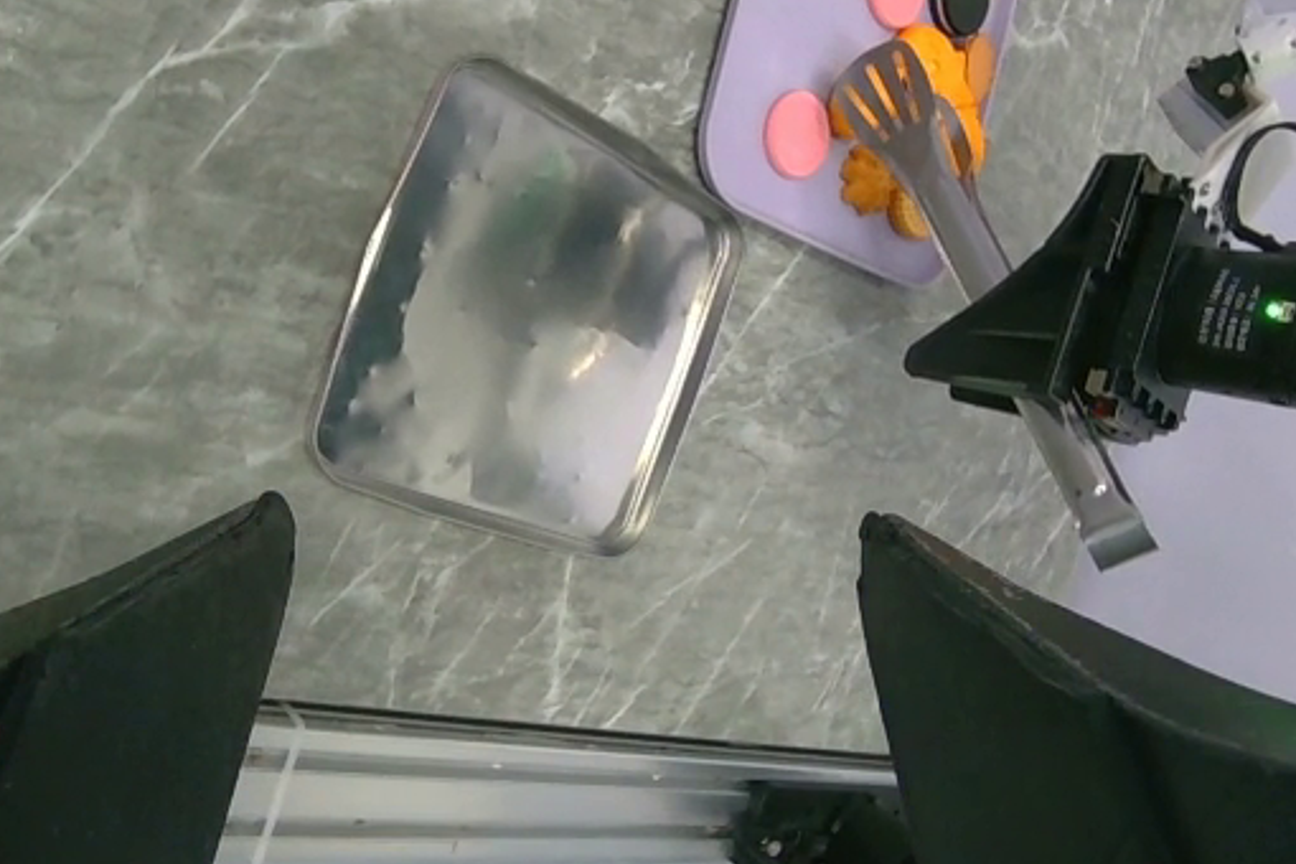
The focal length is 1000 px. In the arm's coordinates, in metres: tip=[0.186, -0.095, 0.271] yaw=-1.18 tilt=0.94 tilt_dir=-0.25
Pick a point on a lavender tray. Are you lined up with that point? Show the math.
Lavender tray: pixel (799, 24)
Where the gripper would land if it went straight down: (127, 353)
Gap right in the image ≈ 0.331 m
Gap up in the image ≈ 0.152 m
Image right, in the arm's axes = (cos(yaw), sin(yaw)) = (cos(-1.18), sin(-1.18)) = (0.381, -0.925)
Image up, in the arm's axes = (-sin(yaw), cos(yaw)) = (0.925, 0.381)
Move = gap right * image right + gap up * image up = 0.331 * (0.381, -0.925) + 0.152 * (0.925, 0.381) = (0.267, -0.248) m
New position = tip + move = (0.186, -0.095) + (0.267, -0.248) = (0.453, -0.343) m
Distance to move = sqrt(0.267^2 + (-0.248)^2) = 0.364 m
Lined up (within 0.02 m)? 0.364 >= 0.02, so no
